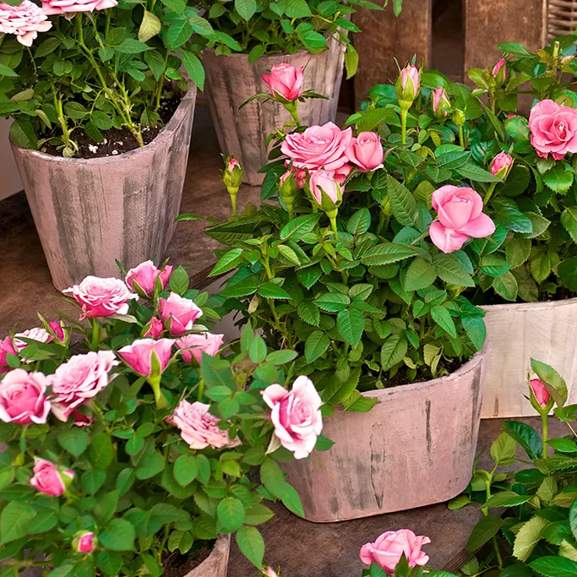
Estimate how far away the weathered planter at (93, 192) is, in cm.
252.3
